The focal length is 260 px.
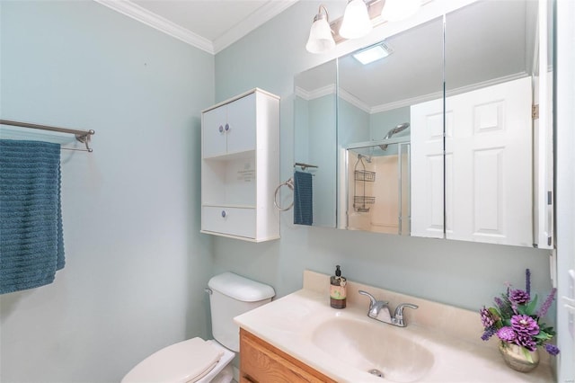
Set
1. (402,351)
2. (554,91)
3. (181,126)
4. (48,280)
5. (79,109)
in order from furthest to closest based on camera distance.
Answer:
(181,126) > (79,109) > (48,280) > (402,351) > (554,91)

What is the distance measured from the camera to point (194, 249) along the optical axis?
1835 mm

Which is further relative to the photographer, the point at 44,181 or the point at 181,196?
the point at 181,196

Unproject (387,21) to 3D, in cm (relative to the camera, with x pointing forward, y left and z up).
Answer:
(107, -42, 71)

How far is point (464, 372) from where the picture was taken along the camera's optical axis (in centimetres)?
73

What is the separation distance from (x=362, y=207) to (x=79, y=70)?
1.62 m

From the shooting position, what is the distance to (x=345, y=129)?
118 cm

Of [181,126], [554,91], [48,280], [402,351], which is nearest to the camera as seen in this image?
[554,91]

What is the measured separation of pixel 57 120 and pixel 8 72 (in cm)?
25

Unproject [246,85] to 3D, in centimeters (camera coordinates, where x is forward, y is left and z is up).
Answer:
(171, 27, 70)

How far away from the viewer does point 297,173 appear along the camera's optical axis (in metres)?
1.36

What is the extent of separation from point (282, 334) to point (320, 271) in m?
0.45

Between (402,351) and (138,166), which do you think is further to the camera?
(138,166)

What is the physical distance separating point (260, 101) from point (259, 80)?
322 millimetres

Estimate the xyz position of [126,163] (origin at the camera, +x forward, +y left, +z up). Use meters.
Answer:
(1.53, 0.95, 0.17)

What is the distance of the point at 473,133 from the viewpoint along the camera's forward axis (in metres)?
0.84

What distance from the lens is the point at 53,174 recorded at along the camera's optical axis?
1.18 m

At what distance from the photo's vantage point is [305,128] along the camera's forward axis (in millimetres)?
1353

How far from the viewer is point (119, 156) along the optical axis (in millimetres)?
1498

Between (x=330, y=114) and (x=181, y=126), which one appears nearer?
(x=330, y=114)

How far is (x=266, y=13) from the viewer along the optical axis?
154cm

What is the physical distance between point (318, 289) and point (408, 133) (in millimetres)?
844

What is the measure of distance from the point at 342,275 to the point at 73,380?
59.0 inches
